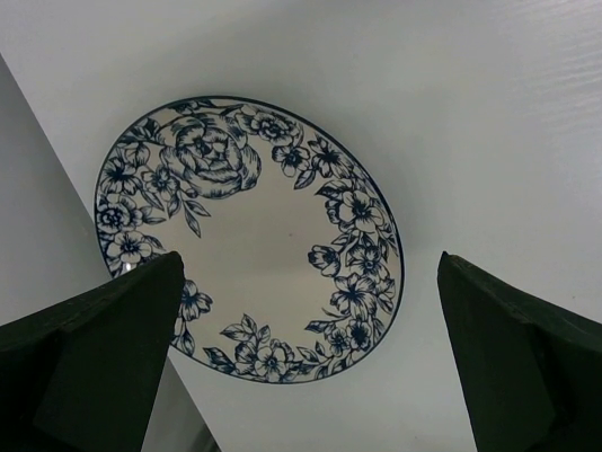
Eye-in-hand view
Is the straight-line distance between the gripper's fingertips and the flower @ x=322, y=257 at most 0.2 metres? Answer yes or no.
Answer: Yes
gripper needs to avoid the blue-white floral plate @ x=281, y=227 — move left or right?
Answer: Right
